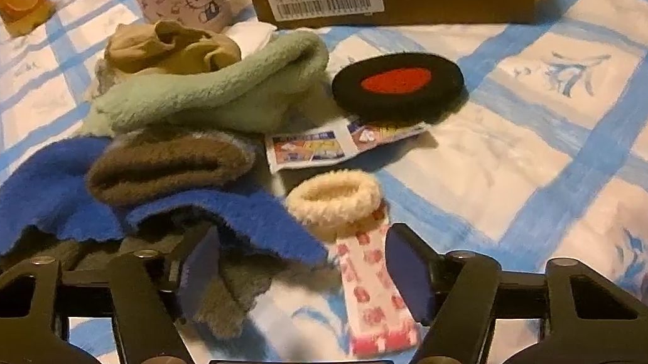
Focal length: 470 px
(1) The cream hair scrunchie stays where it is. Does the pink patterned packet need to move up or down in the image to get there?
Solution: up
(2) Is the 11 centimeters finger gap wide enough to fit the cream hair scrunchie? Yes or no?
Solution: yes
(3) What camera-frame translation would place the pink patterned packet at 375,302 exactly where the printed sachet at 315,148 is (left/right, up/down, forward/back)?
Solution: left by 2.6 centimeters, up by 6.8 centimeters and forward by 8.0 centimeters
